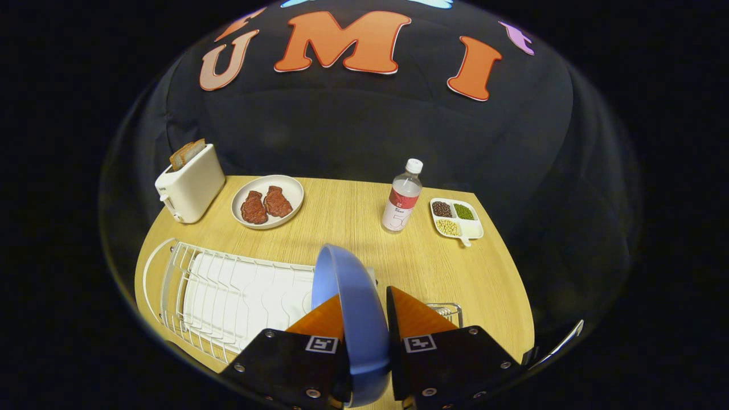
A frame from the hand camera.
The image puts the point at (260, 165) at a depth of 57 cm.
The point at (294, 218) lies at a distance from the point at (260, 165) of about 35 cm.
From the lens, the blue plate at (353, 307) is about 9 cm away.
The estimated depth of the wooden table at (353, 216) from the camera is 43 cm.
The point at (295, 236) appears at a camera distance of 37 cm.
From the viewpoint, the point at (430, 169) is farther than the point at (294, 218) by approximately 20 cm.
